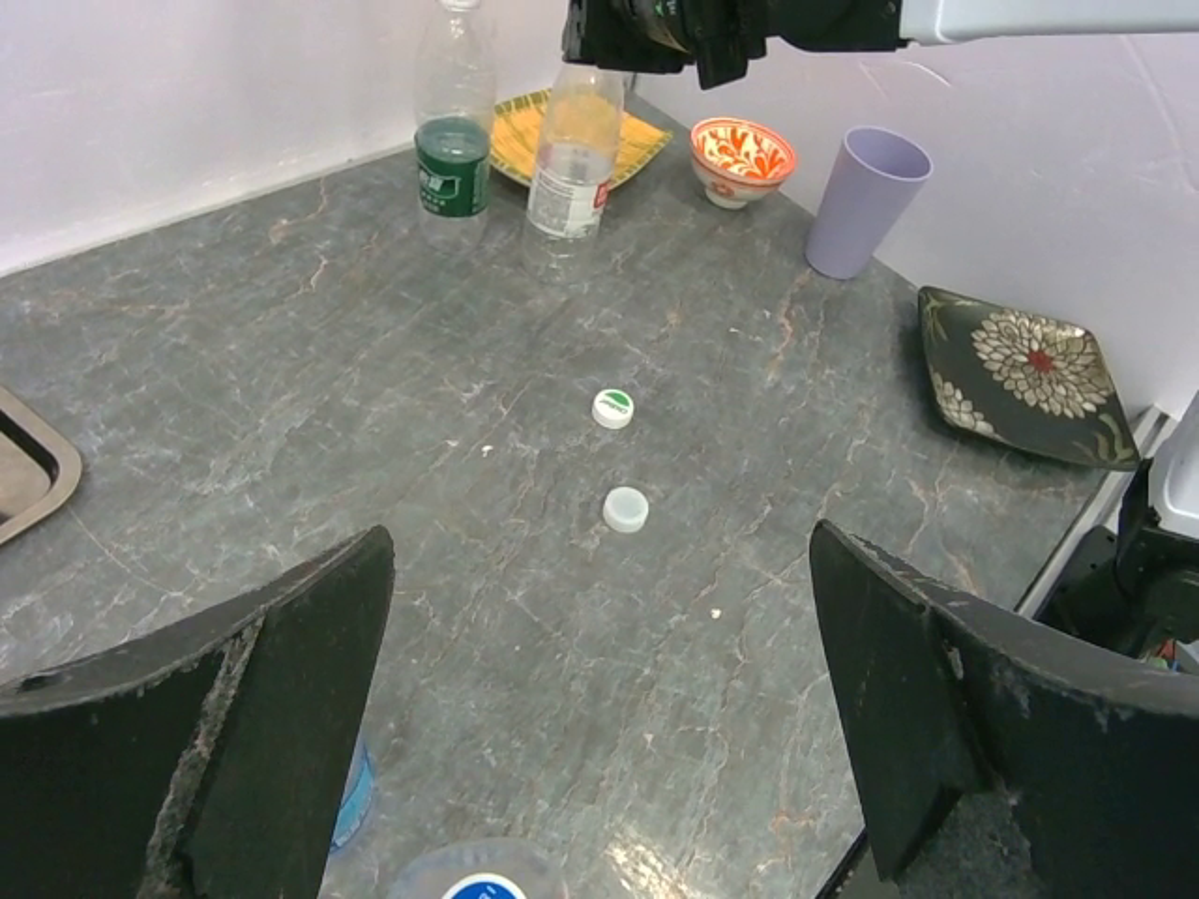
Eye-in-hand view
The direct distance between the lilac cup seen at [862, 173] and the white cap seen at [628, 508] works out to 0.39 m.
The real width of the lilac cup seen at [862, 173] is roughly 0.07 m.
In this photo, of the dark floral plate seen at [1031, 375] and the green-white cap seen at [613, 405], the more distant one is the dark floral plate.
